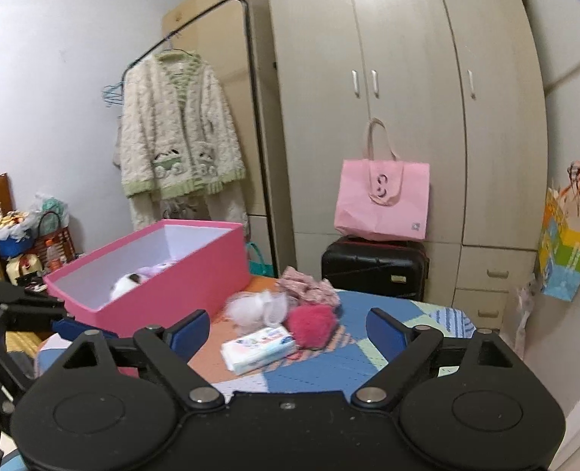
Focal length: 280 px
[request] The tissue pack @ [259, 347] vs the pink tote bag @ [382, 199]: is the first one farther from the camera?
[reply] Nope.
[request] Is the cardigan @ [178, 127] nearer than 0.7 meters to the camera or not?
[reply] Nope.
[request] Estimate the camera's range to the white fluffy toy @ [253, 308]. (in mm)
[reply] 344
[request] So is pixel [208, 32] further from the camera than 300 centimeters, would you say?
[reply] Nope.
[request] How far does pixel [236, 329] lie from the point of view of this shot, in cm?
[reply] 36.6
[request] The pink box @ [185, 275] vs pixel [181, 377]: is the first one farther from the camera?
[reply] Yep.
